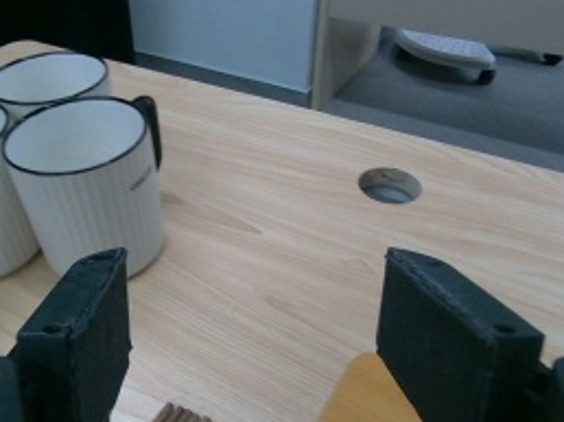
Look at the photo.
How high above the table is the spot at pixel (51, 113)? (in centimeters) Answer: ~9.0 cm.
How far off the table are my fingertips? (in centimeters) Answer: ~15.2 cm.
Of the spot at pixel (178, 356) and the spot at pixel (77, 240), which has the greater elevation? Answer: The spot at pixel (77, 240).
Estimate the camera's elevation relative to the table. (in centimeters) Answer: ~23.5 cm.
